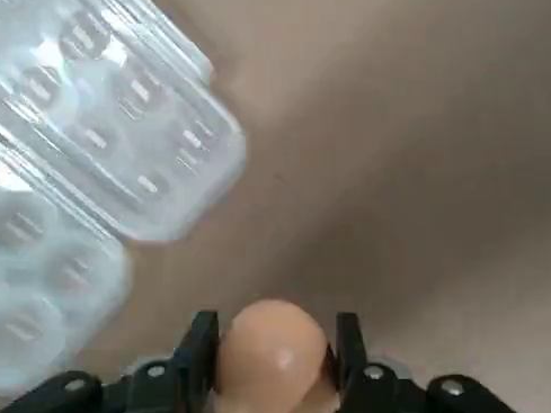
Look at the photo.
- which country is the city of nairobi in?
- kenya
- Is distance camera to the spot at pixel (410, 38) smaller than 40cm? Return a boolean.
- true
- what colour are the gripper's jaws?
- black
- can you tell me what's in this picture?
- a black gripper holds a brown egg over a plain brownish surface, with an open clear plastic egg carton at the left.
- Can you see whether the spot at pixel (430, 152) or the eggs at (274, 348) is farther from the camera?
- the spot at pixel (430, 152)
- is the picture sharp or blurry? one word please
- blurry
